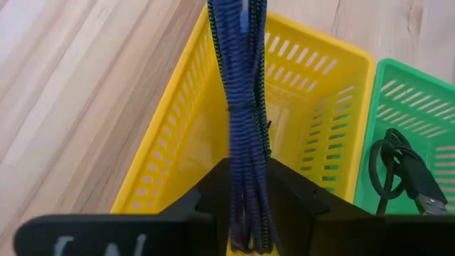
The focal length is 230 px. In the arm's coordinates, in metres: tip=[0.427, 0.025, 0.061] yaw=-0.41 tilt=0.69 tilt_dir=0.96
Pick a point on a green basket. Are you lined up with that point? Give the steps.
Green basket: at (413, 98)
Spot straight below the gripper: (250, 170)
Offset right in the picture ≈ 0.129 m
Offset up in the picture ≈ 0.057 m
Picture right, in the arm's axes = (cos(yaw), sin(yaw)) = (cos(-0.41), sin(-0.41)) = (0.917, -0.399)
Picture up, in the arm's axes = (-sin(yaw), cos(yaw)) = (0.399, 0.917)
Move = offset right × picture right + offset up × picture up = 0.129 × (0.917, -0.399) + 0.057 × (0.399, 0.917) = (0.141, 0.001) m
New position = tip + move = (0.427, 0.025) + (0.141, 0.001) = (0.568, 0.026) m
Length of the move = √(0.141² + 0.001²) = 0.141 m
Lined up (within 0.02 m)? 0.141 ≥ 0.02, so no
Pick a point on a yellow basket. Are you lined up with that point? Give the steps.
Yellow basket: at (320, 70)
Spot straight below the gripper: (250, 170)
Offset right in the picture ≈ 0.061 m
Offset up in the picture ≈ 0.076 m
Picture right, in the arm's axes = (cos(yaw), sin(yaw)) = (cos(-0.41), sin(-0.41)) = (0.917, -0.399)
Picture up, in the arm's axes = (-sin(yaw), cos(yaw)) = (0.399, 0.917)
Move = offset right × picture right + offset up × picture up = 0.061 × (0.917, -0.399) + 0.076 × (0.399, 0.917) = (0.086, 0.045) m
New position = tip + move = (0.427, 0.025) + (0.086, 0.045) = (0.513, 0.070) m
Length of the move = √(0.086² + 0.045²) = 0.097 m
Lined up (within 0.02 m)? 0.097 ≥ 0.02, so no
